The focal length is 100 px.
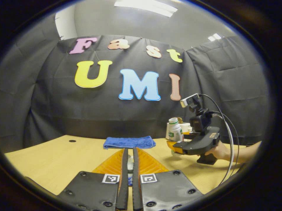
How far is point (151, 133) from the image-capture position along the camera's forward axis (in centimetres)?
81.8

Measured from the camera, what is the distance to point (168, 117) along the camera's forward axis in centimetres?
89.4

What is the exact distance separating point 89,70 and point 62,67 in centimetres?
33.0

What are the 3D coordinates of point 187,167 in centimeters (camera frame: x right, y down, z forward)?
(21.0, 28.6, 27.3)

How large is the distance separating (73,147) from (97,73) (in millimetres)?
721

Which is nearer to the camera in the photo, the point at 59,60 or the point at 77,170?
the point at 77,170

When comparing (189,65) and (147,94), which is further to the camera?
(189,65)

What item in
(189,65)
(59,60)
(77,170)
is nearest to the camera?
(77,170)

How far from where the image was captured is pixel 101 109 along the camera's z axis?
70.8 cm

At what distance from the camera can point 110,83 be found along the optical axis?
0.767 m

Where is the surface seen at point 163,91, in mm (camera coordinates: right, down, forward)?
(223, -160, 909)

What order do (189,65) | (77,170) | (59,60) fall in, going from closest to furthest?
(77,170) → (59,60) → (189,65)

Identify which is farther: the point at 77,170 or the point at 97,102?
the point at 97,102

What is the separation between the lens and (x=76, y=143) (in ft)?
1.609

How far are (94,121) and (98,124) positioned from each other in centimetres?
4.2

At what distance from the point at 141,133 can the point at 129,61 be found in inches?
31.90

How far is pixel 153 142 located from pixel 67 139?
66.9cm

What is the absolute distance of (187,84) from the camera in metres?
1.006

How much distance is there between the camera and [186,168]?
0.270 metres

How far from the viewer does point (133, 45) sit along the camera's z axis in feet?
3.150

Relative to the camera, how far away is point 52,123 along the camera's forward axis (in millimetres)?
542

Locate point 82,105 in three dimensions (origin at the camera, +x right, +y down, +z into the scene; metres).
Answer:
(-0.479, -0.002, 0.659)

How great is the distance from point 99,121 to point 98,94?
10.17 inches
